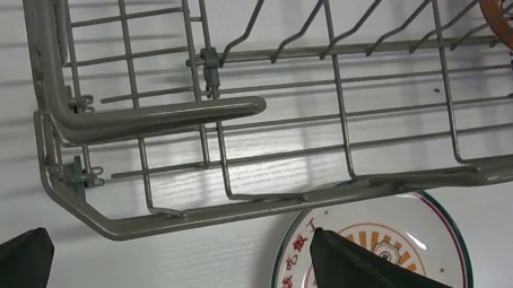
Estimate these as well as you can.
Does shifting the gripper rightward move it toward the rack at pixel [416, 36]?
Yep
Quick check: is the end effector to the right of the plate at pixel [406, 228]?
Nope
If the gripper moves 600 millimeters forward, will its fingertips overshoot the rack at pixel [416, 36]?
Yep
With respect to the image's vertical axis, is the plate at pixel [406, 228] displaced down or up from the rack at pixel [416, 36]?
Down
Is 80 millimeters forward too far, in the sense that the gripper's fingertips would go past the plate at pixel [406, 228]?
Nope
